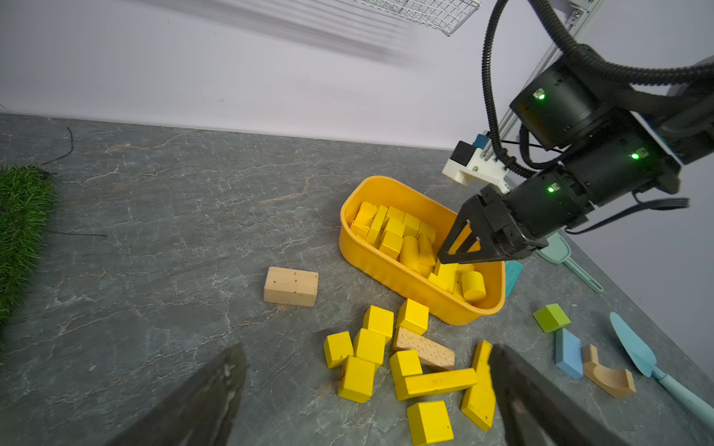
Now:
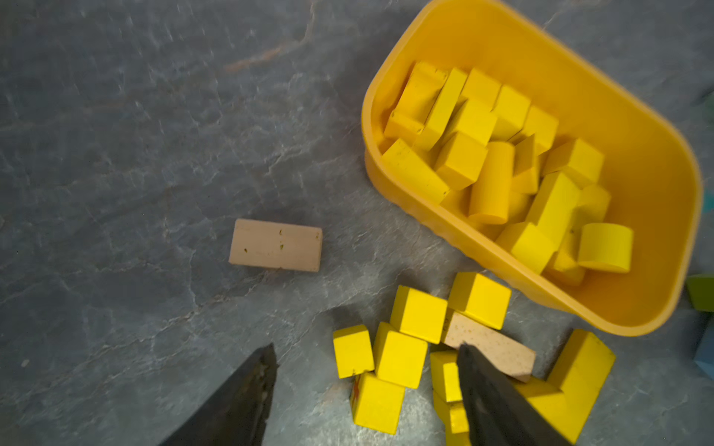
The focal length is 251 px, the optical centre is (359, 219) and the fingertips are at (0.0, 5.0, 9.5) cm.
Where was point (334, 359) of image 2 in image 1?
[325, 362]
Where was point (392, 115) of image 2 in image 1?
[353, 223]
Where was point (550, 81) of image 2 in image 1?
[426, 210]
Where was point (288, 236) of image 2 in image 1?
[299, 275]
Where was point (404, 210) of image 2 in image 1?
[363, 271]
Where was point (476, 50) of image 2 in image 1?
[391, 199]
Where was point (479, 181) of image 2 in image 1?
[401, 253]
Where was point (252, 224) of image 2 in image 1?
[279, 269]
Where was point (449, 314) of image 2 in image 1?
[397, 330]
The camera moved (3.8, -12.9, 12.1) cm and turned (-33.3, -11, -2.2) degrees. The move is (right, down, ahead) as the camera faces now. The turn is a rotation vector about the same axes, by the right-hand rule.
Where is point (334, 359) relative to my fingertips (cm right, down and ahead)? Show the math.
Match in image 1: (325, 362)
Lens distortion: small
With the camera's turn undone = (325, 362) rotated by (33.3, 11, 2.2) degrees = (374, 202)
Disparity in y = 202 - 359 = -157 px
Pixels from centre = 202 - 219 = -17 px
Depth = (focal length * move down - pixels from centre * move ahead) / disparity = (251 * (-12.9) - (-17) * 12.1) / (-157) = (-3237.9 - (-205.7)) / (-157) = -3032.2 / (-157) = 19.3 cm
Right of the camera ~ -2.0 cm
Down from the camera ~ 10.1 cm
From the fingertips = (right, down, depth) - fingertips = (-2.0, 10.1, 19.3) - (0.0, 5.0, 9.5) = (-2.0, 5.1, 9.8) cm
Between the fingers? no
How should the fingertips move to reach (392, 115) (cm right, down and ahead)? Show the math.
Match in image 1: (353, 223)
Lens distortion: small, but non-square pixels can throw off triangulation
Depth by eye ~ 20.0 cm
Right of the camera ~ 2.6 cm
Down from the camera ~ -7.8 cm
From the fingertips = (right, down, depth) - fingertips = (2.6, -7.8, 20.0) - (0.0, 5.0, 9.5) = (2.6, -12.8, 10.5) cm
Between the fingers? no
